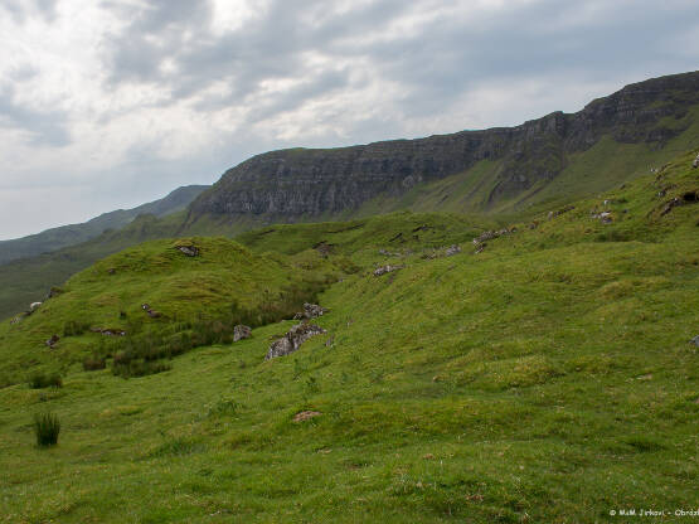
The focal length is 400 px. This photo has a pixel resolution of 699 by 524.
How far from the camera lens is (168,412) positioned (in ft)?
111

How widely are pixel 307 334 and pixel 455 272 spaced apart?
20.1 m

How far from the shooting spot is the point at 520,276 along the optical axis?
39.9m

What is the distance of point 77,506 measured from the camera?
15.1m

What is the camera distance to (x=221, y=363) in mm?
48936

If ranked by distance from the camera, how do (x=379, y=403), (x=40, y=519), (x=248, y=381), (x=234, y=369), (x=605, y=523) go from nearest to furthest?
(x=605, y=523)
(x=40, y=519)
(x=379, y=403)
(x=248, y=381)
(x=234, y=369)

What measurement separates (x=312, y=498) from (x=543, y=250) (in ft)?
155

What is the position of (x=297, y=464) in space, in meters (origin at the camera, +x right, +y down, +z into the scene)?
(-2.21, 8.70, 17.28)

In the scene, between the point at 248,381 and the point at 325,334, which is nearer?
the point at 248,381

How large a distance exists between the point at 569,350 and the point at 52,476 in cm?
3045

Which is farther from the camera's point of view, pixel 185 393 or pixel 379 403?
pixel 185 393

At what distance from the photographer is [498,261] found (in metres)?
48.8

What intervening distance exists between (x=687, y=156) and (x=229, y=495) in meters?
82.3

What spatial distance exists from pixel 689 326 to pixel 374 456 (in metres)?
21.6

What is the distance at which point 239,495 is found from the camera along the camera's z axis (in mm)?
14943

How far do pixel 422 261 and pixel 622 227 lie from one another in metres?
32.8

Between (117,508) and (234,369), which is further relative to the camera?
(234,369)

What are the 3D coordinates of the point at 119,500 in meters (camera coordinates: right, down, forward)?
(-8.81, 9.14, 15.43)

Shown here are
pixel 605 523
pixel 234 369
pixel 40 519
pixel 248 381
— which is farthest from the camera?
pixel 234 369

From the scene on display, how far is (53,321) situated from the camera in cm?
7501

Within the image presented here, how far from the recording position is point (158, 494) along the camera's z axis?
15.7m

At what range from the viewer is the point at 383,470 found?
47.3ft

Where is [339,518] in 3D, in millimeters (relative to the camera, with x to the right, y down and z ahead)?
(-291, 7562, 11834)
